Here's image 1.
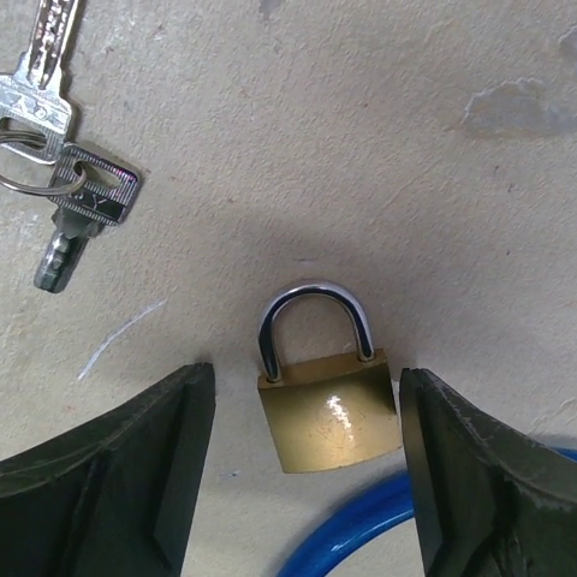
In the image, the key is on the left.
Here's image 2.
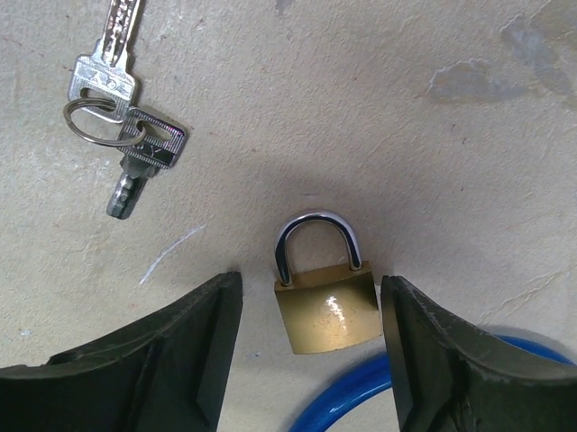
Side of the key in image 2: left.
